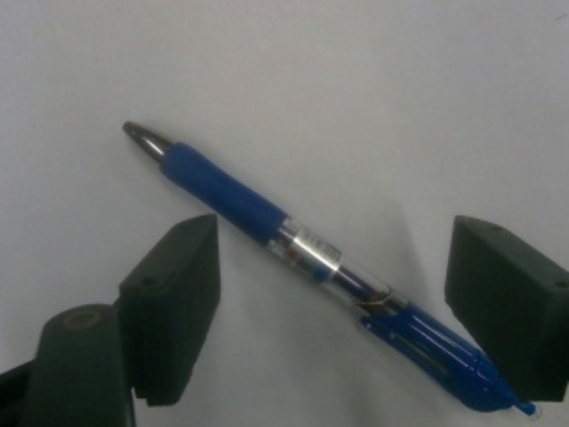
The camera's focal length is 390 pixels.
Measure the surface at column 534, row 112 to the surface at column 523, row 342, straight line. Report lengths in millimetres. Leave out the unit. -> 90
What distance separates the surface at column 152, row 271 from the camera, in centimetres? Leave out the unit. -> 7.1
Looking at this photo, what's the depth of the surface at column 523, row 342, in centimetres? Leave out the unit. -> 6.8
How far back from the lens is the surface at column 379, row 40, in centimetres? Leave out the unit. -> 12.5
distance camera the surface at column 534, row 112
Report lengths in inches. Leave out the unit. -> 4.9
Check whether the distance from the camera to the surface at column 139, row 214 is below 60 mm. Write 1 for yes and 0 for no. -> 0
